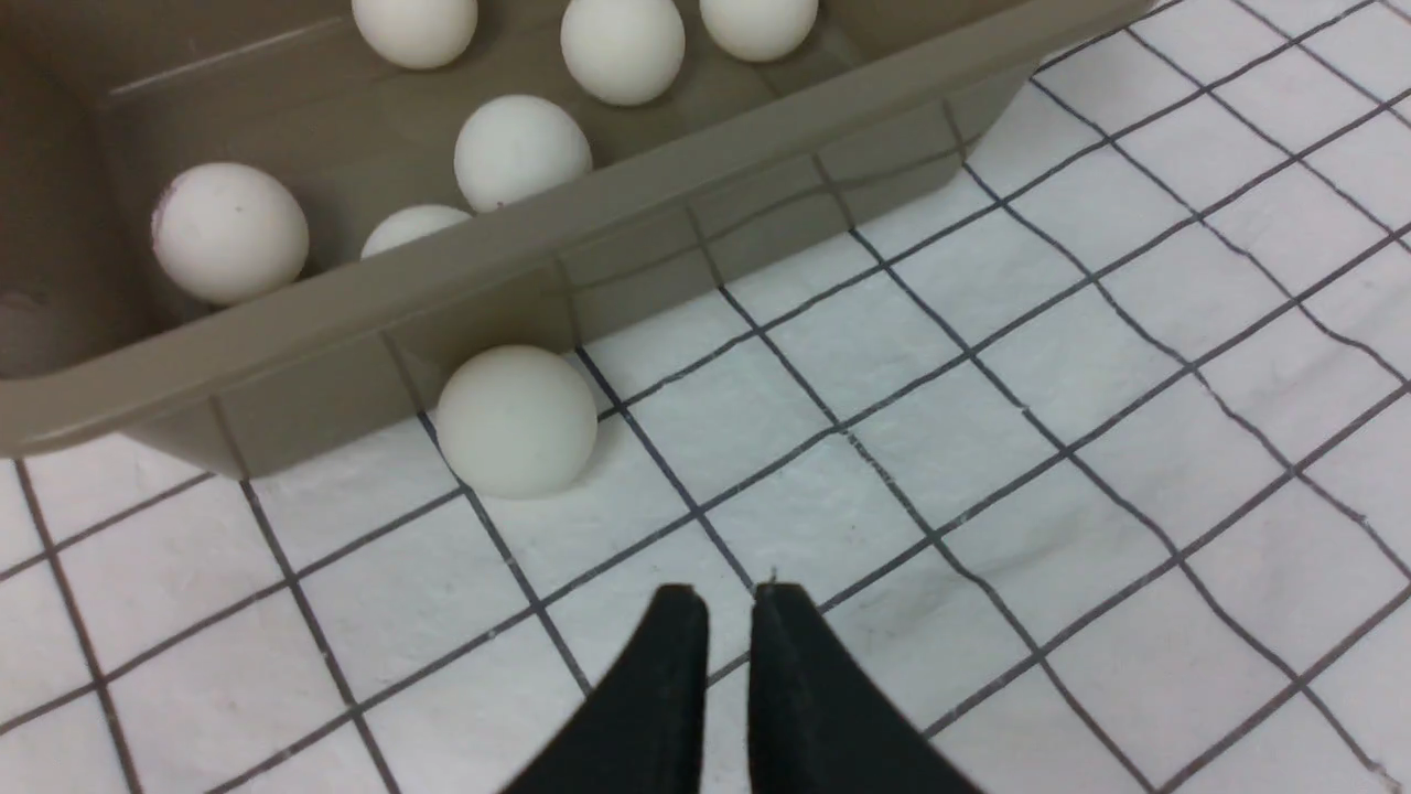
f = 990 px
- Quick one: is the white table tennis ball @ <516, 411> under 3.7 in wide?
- Yep
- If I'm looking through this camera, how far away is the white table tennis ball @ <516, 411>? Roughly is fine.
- I'd say 10 in.
